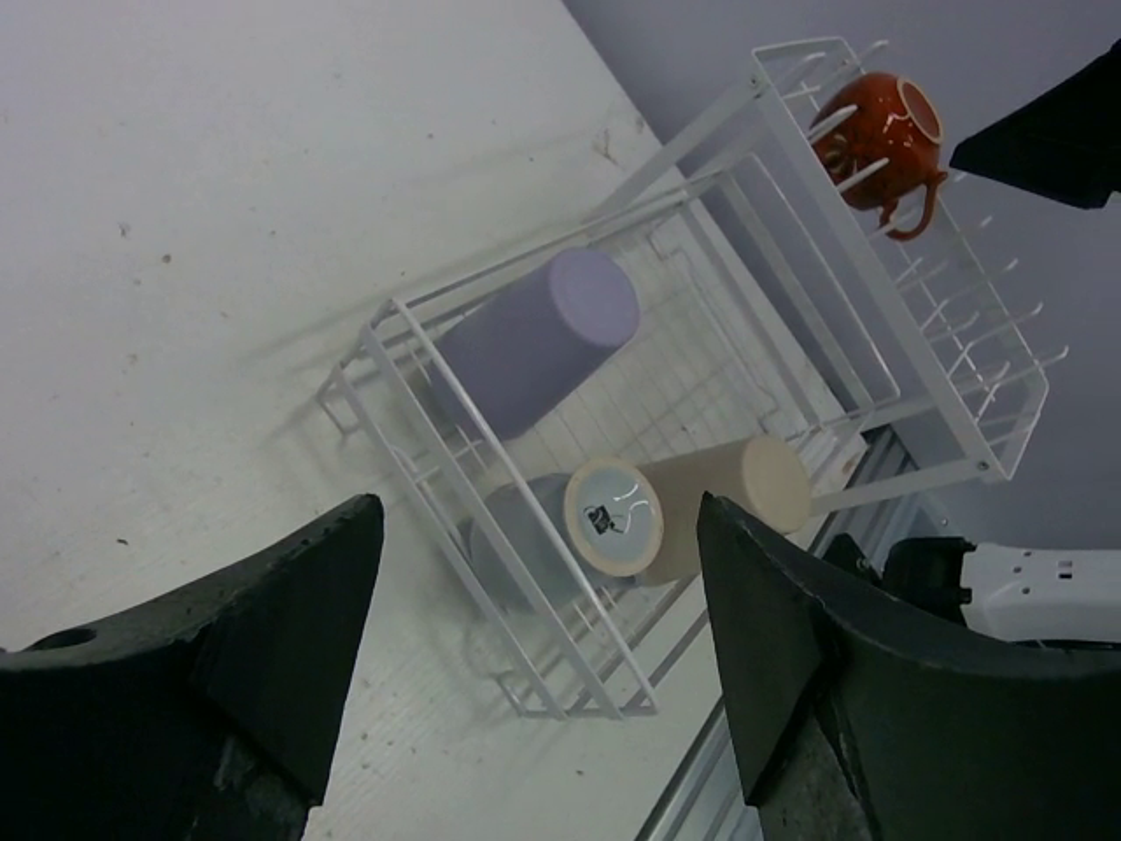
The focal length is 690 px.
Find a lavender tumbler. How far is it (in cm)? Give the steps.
Location: (535, 342)
Edges: (508, 285), (583, 382)
Span in the image = √((583 - 508)² + (382 - 285)²) = 123 px
Real span ≈ 6.9 cm
Distance from the camera = focal length × real span / span in the image = 690 × 6.9 / 123 = 38.7 cm
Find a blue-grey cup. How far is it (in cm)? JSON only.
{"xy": [535, 514], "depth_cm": 34.4}
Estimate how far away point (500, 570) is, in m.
0.40
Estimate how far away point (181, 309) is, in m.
0.41
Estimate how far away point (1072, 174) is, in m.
0.31
